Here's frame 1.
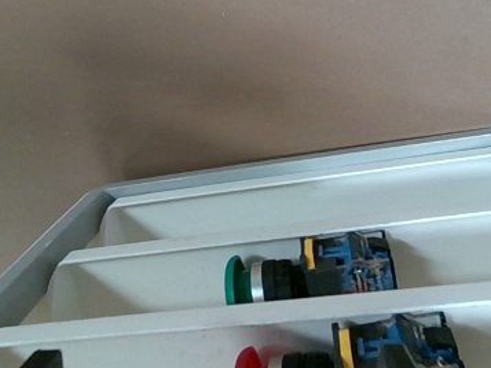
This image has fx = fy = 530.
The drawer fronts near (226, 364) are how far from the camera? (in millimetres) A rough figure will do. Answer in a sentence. The depth of the drawer fronts near (226, 364) is 202 millimetres.
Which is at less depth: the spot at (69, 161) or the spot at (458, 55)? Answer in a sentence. In the comparison between the spot at (69, 161) and the spot at (458, 55), the closer to the camera is the spot at (458, 55).
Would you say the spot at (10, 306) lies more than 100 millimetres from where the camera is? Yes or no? Yes.
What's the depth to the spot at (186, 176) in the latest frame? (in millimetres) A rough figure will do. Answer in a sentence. Along the camera's viewing axis, the spot at (186, 176) in the latest frame is 343 millimetres out.
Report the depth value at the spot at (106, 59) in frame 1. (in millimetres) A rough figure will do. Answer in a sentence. Measured from the camera, the spot at (106, 59) in frame 1 is 332 millimetres away.
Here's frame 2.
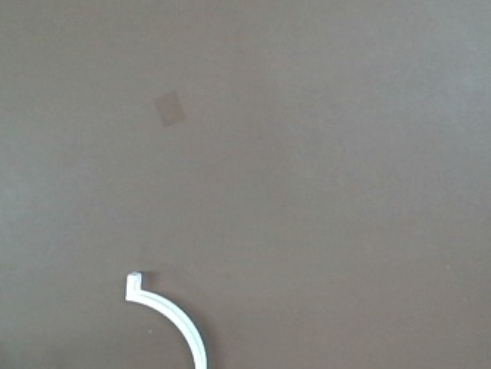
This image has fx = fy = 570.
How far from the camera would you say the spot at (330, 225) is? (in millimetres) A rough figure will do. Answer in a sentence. The camera depth at the spot at (330, 225) is 553 millimetres.
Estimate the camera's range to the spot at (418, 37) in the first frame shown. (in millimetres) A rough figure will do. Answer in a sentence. The camera depth at the spot at (418, 37) in the first frame shown is 292 millimetres.
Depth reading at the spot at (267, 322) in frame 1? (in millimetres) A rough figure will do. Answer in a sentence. Measured from the camera, the spot at (267, 322) in frame 1 is 194 millimetres away.
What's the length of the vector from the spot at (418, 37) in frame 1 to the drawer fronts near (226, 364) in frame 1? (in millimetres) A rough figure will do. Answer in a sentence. The distance from the spot at (418, 37) in frame 1 to the drawer fronts near (226, 364) in frame 1 is 203 millimetres.
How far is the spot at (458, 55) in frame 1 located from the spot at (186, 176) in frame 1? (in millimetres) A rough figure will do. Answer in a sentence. The Euclidean distance from the spot at (458, 55) in frame 1 to the spot at (186, 176) in frame 1 measures 178 millimetres.
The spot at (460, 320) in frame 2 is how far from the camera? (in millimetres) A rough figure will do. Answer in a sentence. The z-distance from the camera to the spot at (460, 320) in frame 2 is 539 millimetres.
